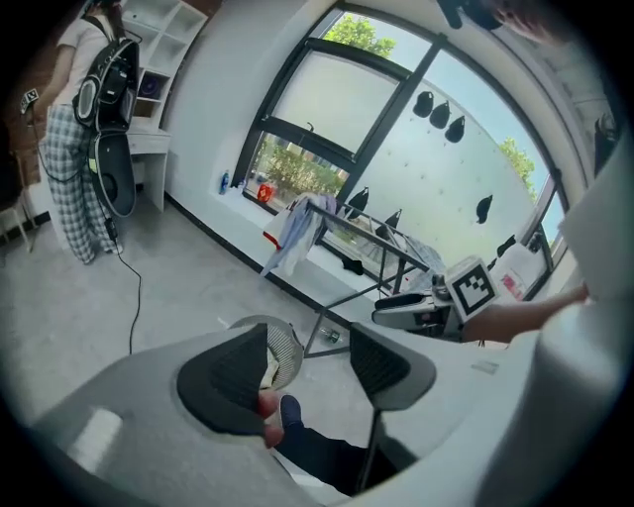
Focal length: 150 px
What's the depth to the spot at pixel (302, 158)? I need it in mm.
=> 1096 millimeters
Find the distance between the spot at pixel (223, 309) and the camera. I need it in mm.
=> 825 millimeters
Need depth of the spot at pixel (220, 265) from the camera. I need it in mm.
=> 1058 millimeters
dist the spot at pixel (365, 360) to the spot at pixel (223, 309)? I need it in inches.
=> 39.2 inches
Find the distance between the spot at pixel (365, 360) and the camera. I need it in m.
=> 0.076 meters
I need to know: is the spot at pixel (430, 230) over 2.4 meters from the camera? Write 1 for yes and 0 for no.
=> 0
